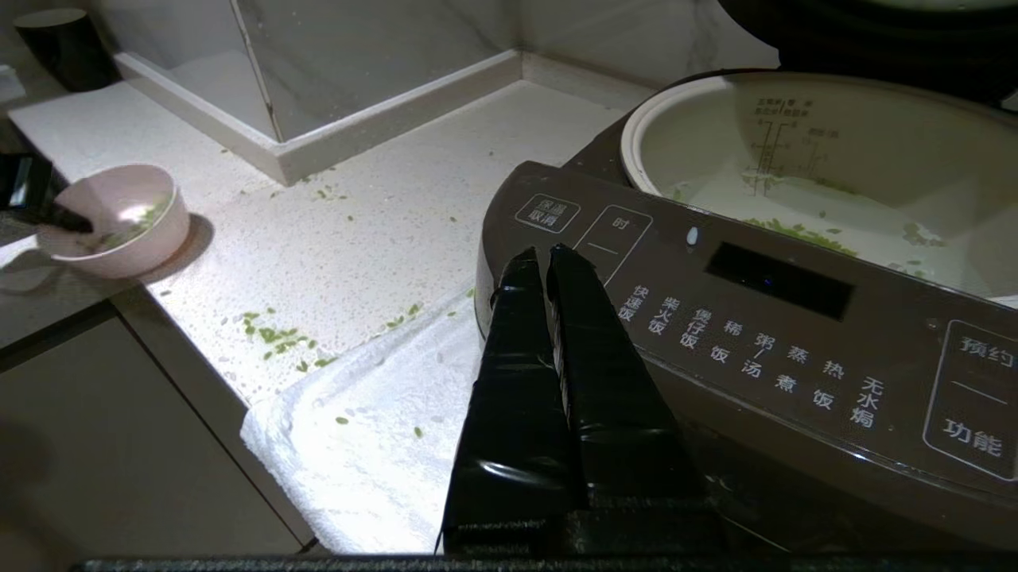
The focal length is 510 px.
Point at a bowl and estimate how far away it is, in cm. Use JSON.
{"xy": [120, 214], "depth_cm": 53.0}
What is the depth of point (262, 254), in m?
0.49
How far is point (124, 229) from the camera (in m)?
0.53
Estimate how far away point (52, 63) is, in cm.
74.2
